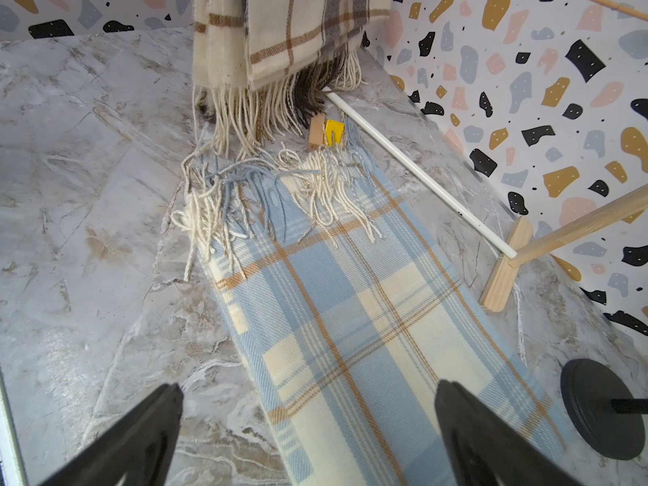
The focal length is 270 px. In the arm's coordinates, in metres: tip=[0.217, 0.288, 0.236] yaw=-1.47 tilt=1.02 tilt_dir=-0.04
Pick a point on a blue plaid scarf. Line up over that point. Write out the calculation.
Blue plaid scarf: at (349, 327)
Spot straight below the gripper: (263, 409)
Error right in the picture: about 0.091 m
Error up in the picture: about 0.079 m
Picture right, in the arm's axes = (cos(yaw), sin(yaw)) = (cos(-1.47), sin(-1.47)) = (0.101, -0.995)
Picture up, in the arm's axes = (-sin(yaw), cos(yaw)) = (0.995, 0.101)
Move = error right * picture right + error up * picture up = 0.091 * (0.101, -0.995) + 0.079 * (0.995, 0.101) = (0.088, -0.083) m
New position = tip + move = (0.217, 0.288) + (0.088, -0.083) = (0.305, 0.205) m
Distance to move = sqrt(0.088^2 + (-0.083)^2) = 0.121 m
Lined up before moving (within 0.02 m)? 0.121 >= 0.02, so no
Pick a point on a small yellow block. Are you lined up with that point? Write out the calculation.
Small yellow block: at (334, 131)
Spot straight below the gripper: (263, 409)
Error right in the picture: about 0.077 m
Error up in the picture: about 0.374 m
Picture right, in the arm's axes = (cos(yaw), sin(yaw)) = (cos(-1.47), sin(-1.47)) = (0.101, -0.995)
Picture up, in the arm's axes = (-sin(yaw), cos(yaw)) = (0.995, 0.101)
Move = error right * picture right + error up * picture up = 0.077 * (0.101, -0.995) + 0.374 * (0.995, 0.101) = (0.380, -0.039) m
New position = tip + move = (0.217, 0.288) + (0.380, -0.039) = (0.597, 0.249) m
Distance to move = sqrt(0.380^2 + (-0.039)^2) = 0.382 m
Lined up (within 0.02 m)? 0.382 >= 0.02, so no
